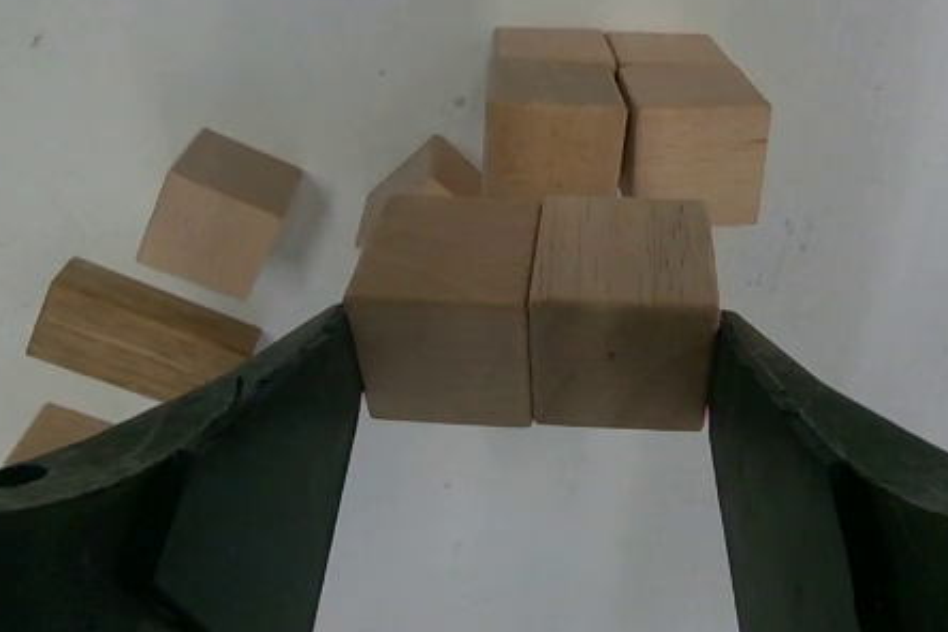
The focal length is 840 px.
### Suppose the lens is sharp at the distance of the wood block near (624, 274). Is the cube near (227, 195) blurry from being in front of the focus or behind the focus?
Behind the focus.

### Suppose the cube near (227, 195) is centered in the frame; which way should the camera turn to center the wood block near (624, 274) instead, left or right?
Right.

### If the wood block near (624, 274) tows the cube near (227, 195) behind it, which way is the pair heading in the image, right or left?
Right.

### Consider two claims. First: the wood block near (624, 274) is farther from the lens than the cube near (227, 195). Second: the cube near (227, 195) is farther from the lens than the wood block near (624, 274). Which one is wrong, the second claim or the first claim?
The first claim.

